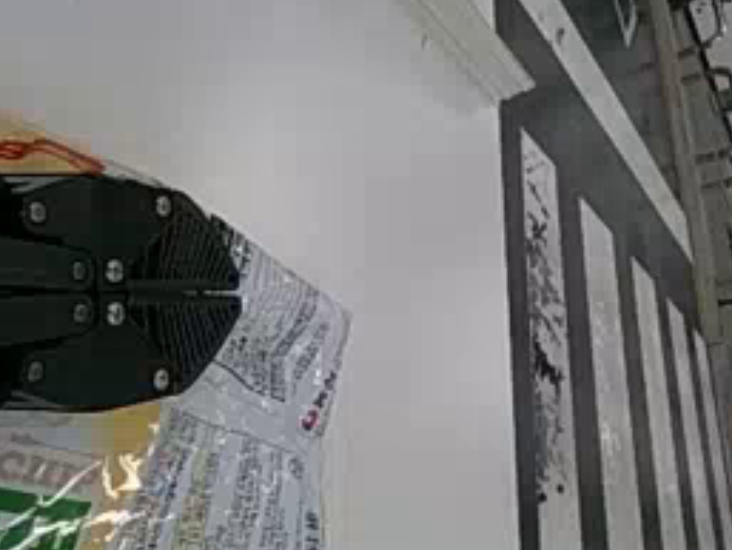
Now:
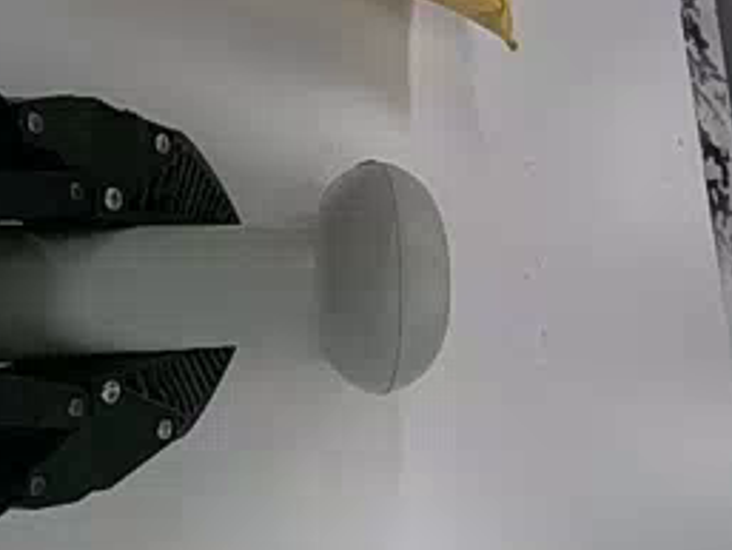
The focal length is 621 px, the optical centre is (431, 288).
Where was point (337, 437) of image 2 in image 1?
out of view
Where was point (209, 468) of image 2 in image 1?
out of view
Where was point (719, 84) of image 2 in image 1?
[558, 307]
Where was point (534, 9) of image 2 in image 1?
[371, 542]
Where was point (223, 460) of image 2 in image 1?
out of view
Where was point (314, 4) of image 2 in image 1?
out of view
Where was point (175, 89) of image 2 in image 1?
out of view
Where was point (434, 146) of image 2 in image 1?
out of view
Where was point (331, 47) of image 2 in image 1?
out of view
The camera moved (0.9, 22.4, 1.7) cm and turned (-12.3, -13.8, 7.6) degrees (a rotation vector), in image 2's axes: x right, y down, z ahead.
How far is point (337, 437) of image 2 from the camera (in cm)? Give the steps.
Same point in image 1: out of view, so can't triangulate
Depth by eye ≈ 22.6 cm
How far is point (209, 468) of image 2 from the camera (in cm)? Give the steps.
Same point in image 1: out of view, so can't triangulate
Depth by eye ≈ 19.4 cm
